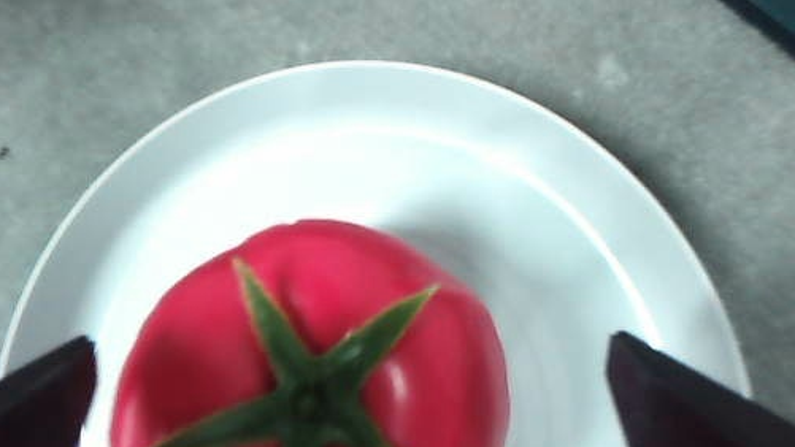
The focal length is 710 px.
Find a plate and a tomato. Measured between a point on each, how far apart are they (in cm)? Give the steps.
Plate: at (432, 156), depth ≈ 19.5 cm
Tomato: at (432, 392), depth ≈ 12.4 cm
Gap across the image ≈ 4.5 cm
Depth gap = 19.5 - 12.4 = 7.1 cm
Distance = √(gap across the image² + depth gap²) = √(4.5² + 7.1²) = 8.4 cm
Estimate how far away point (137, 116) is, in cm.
22.5
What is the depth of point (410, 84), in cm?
19.1
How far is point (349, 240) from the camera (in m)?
0.140
